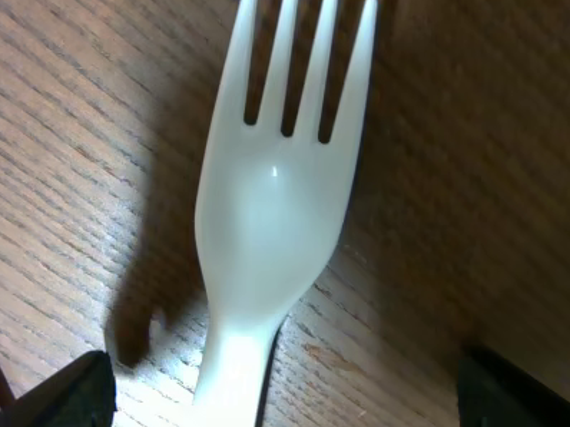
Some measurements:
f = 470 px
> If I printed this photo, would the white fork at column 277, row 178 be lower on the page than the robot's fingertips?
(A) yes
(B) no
B
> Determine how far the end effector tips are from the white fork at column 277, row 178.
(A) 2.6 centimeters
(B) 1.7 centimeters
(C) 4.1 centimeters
C
